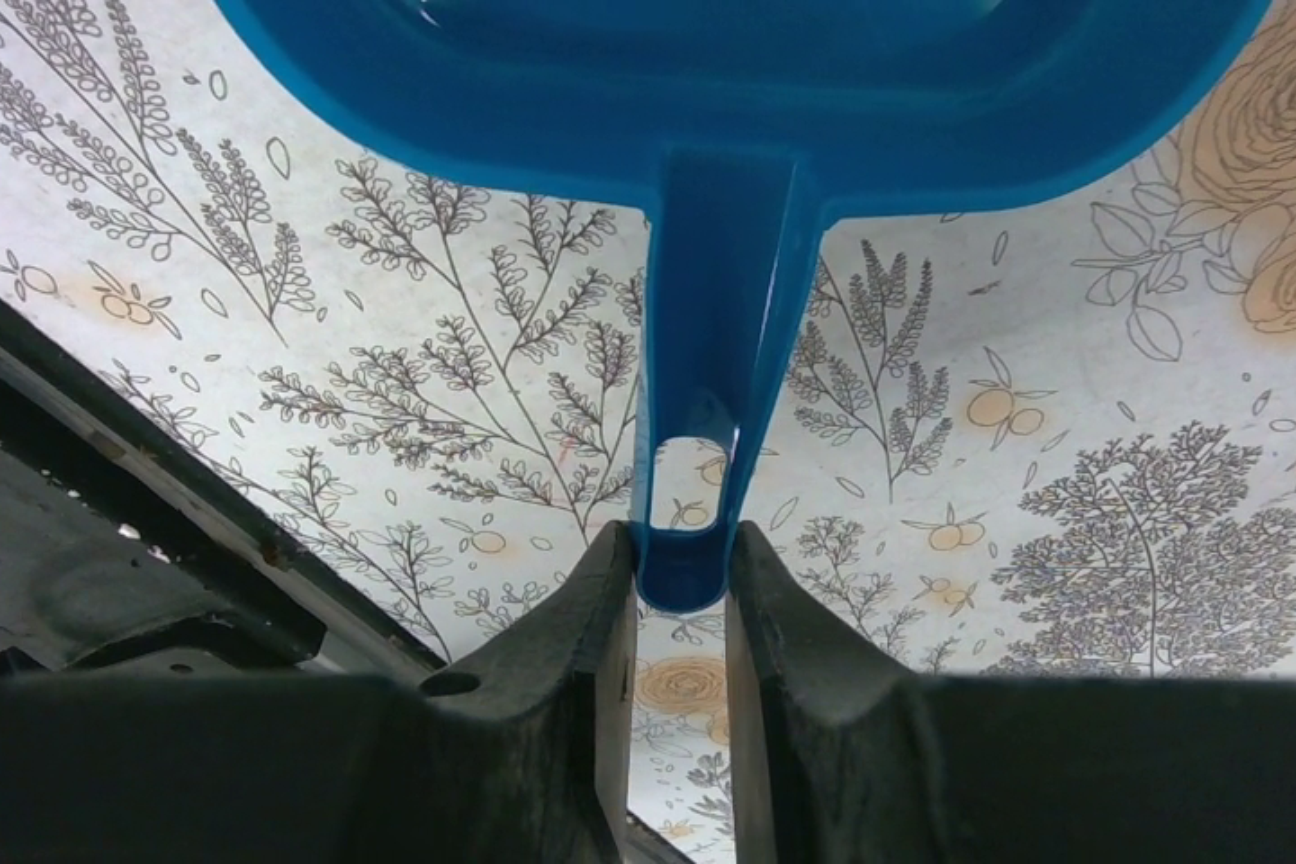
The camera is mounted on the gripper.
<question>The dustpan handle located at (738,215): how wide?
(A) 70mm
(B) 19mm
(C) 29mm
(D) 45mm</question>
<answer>B</answer>
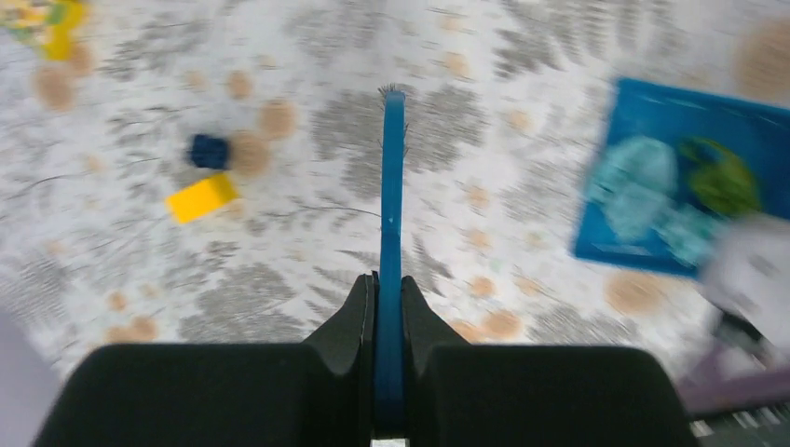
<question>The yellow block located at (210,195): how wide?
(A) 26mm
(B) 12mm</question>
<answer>A</answer>
